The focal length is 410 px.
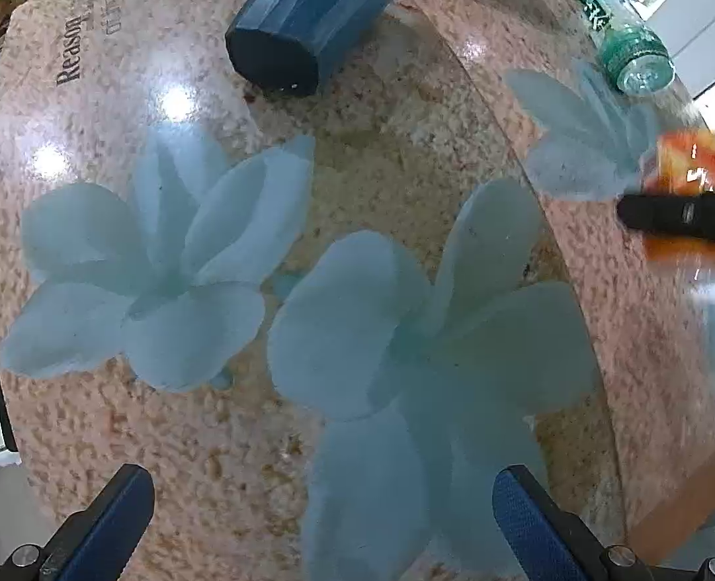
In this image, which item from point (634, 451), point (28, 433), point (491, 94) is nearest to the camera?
point (28, 433)

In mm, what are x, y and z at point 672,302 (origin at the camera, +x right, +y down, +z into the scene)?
(228, -2, 229)

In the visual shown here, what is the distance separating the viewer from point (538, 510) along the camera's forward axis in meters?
0.080

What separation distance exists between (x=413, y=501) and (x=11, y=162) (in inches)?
12.46

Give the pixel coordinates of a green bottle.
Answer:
[635,48]

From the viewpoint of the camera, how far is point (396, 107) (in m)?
0.223

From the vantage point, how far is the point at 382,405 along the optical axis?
0.605 ft

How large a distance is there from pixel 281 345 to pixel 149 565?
13.4cm

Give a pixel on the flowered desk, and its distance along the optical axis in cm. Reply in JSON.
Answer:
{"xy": [218, 455], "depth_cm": 16.8}

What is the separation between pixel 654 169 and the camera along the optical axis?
10.04 inches

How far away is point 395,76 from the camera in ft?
0.750

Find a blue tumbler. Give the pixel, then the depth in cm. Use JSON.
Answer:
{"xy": [314, 34], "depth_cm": 17.0}

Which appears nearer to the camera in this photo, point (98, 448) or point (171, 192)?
point (98, 448)

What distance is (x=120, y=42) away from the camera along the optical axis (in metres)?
0.213

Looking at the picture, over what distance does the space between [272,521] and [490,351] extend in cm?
13.6

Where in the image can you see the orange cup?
(696, 160)

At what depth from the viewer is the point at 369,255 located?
0.654ft

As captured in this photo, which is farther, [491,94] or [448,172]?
[491,94]

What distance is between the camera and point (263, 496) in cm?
16.7

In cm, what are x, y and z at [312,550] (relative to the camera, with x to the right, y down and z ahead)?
(-2.0, 12.3, 16.4)

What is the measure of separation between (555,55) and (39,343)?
406 millimetres
